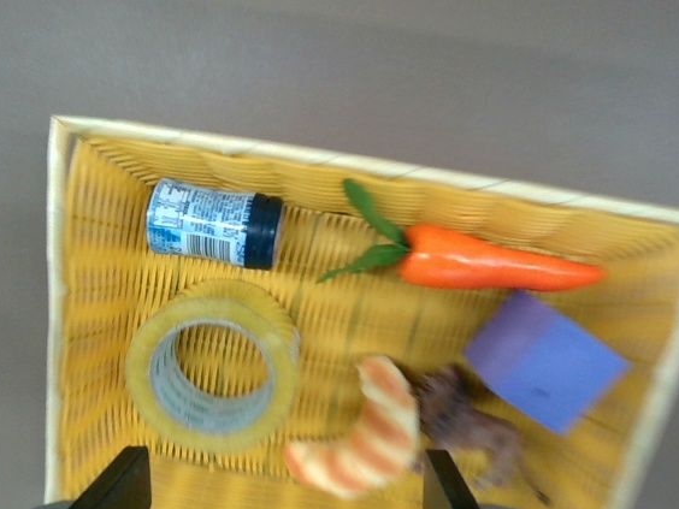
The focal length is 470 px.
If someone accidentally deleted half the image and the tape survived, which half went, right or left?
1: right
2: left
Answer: 1
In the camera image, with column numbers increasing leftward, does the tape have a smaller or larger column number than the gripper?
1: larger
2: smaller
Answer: 1
